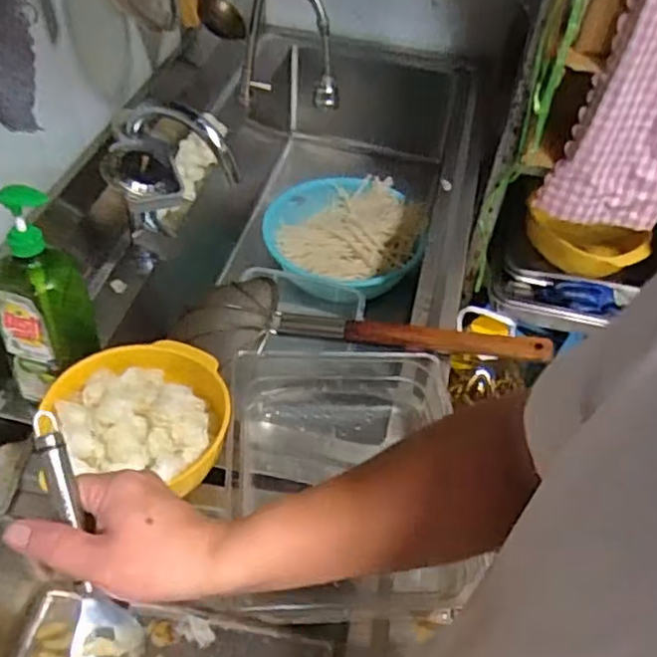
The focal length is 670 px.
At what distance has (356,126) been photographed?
1852 millimetres

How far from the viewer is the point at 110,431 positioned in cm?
73.5

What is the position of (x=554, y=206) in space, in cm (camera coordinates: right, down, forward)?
(45.0, -24.2, 132.7)

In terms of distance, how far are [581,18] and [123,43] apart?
2.745 ft

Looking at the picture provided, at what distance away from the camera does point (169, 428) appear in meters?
0.74

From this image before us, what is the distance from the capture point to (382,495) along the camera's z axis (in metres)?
0.46

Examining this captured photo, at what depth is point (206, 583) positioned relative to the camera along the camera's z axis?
1.466 feet

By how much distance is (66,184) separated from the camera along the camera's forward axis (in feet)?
3.23

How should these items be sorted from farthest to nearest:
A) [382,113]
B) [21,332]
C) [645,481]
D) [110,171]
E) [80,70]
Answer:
[382,113], [80,70], [110,171], [21,332], [645,481]

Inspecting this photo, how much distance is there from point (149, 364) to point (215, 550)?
41.7cm

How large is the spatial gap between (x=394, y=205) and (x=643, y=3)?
1.983ft

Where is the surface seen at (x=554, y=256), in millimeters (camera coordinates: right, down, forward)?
(512, -163, 1511)

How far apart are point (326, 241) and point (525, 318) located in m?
0.46

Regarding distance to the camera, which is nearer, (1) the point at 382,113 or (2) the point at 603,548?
(2) the point at 603,548

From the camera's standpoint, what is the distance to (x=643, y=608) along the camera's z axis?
23.9 centimetres

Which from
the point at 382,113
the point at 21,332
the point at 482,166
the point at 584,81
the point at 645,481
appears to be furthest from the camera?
the point at 382,113

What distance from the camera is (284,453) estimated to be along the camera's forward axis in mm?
827

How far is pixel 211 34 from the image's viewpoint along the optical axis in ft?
4.32

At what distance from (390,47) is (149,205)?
959 mm

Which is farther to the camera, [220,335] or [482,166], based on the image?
[482,166]

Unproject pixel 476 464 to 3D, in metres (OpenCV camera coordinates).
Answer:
(0.103, 0.094, 0.465)

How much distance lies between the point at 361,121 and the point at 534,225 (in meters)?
0.60

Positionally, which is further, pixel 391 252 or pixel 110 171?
pixel 391 252
